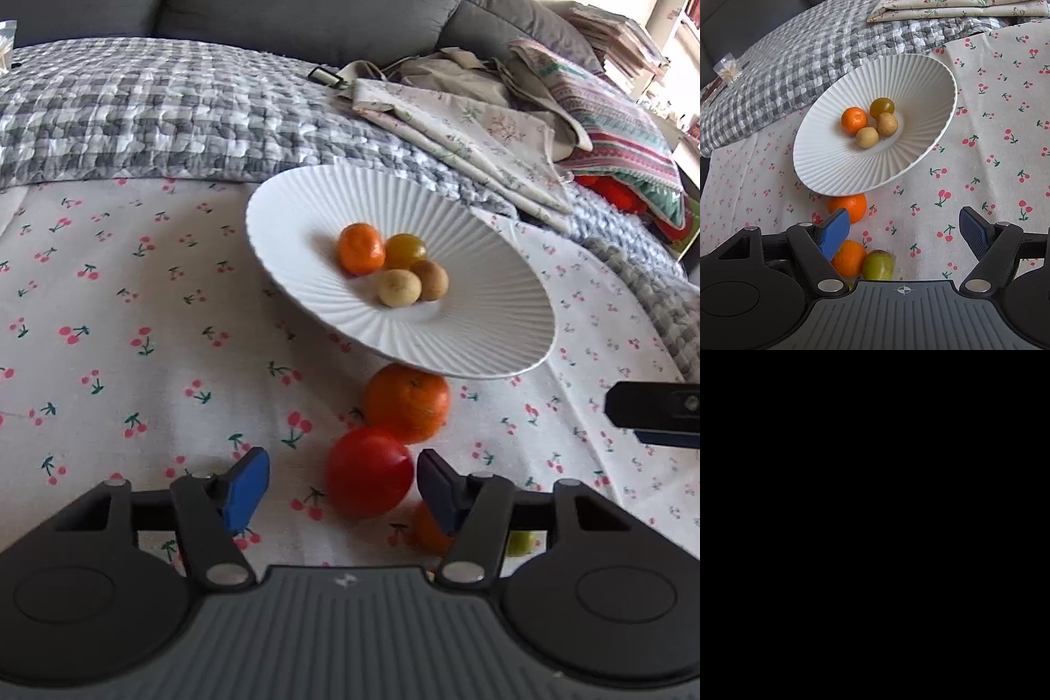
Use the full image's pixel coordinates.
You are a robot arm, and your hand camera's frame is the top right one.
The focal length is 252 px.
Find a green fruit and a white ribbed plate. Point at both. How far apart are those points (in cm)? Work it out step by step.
Green fruit: at (878, 264), depth ≈ 20.0 cm
White ribbed plate: at (837, 168), depth ≈ 28.2 cm
Offset in the image plane ≈ 9.5 cm
Depth offset = 28.2 - 20.0 = 8.2 cm
Distance = √(offset in the image plane² + depth offset²) = √(9.5² + 8.2²) = 12.5 cm
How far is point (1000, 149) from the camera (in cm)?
23.7
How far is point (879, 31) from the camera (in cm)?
38.6
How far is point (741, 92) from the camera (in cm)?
47.1
